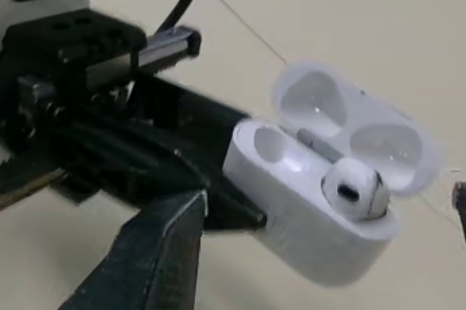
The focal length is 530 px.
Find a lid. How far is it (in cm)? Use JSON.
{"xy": [331, 113], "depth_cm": 14.4}
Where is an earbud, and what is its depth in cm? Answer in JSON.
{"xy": [355, 190], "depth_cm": 12.2}
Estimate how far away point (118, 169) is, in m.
0.147
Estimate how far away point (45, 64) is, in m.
0.158
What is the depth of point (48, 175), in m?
0.151
